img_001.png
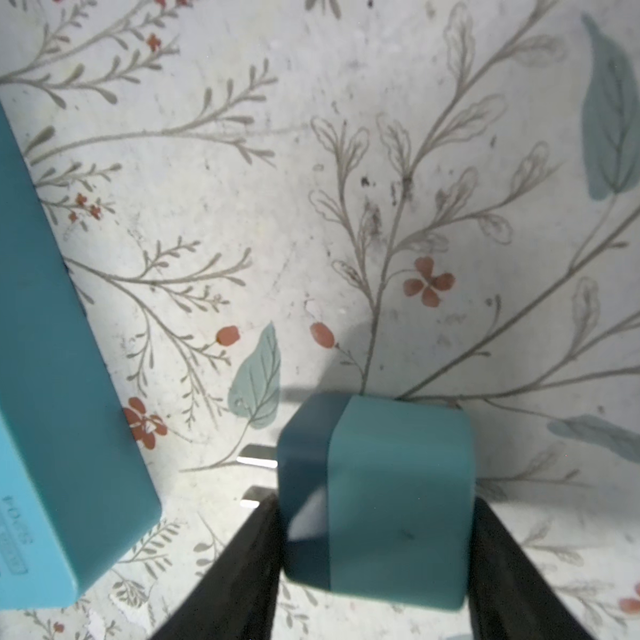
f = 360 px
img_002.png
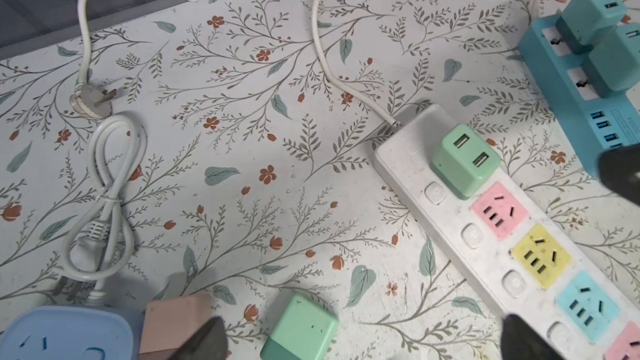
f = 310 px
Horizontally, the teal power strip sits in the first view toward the left.
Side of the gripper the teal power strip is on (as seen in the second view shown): right
